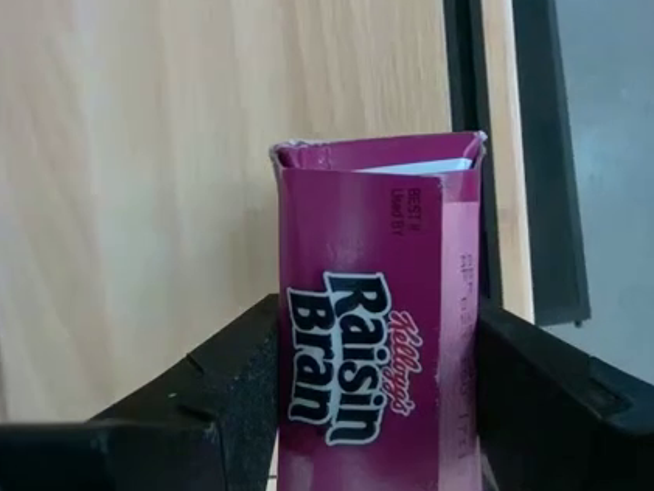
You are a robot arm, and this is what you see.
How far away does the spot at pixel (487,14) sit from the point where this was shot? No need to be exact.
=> 24 centimetres.
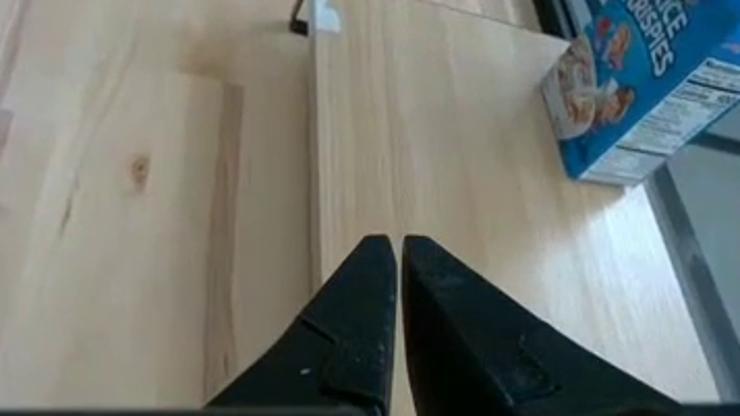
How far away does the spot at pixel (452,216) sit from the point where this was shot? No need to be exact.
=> 32 centimetres.
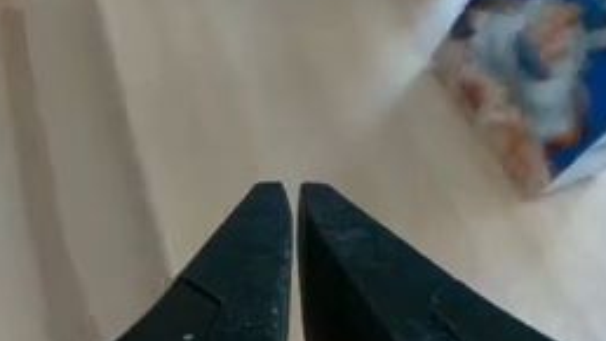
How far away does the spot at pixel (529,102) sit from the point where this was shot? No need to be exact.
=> 30 centimetres.
